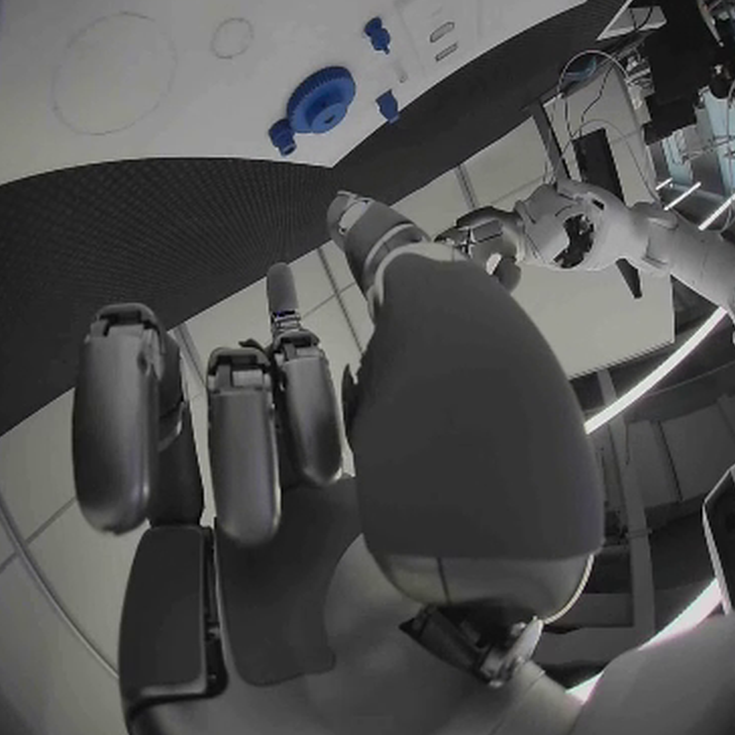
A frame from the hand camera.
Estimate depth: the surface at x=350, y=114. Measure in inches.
9.5
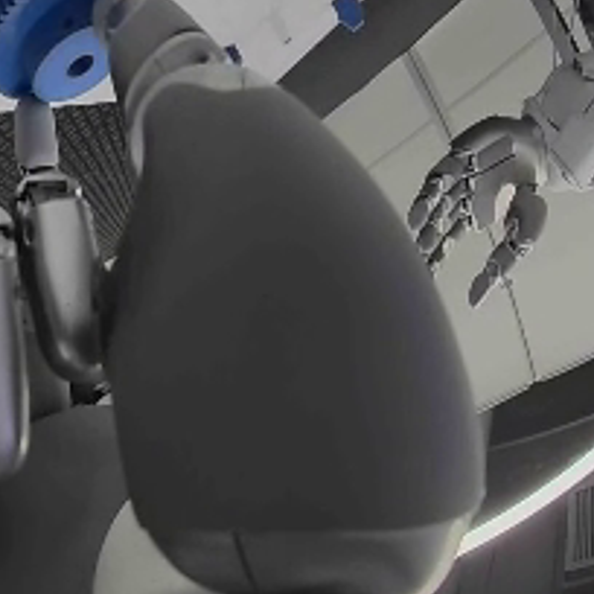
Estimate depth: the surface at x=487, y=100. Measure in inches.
52.9
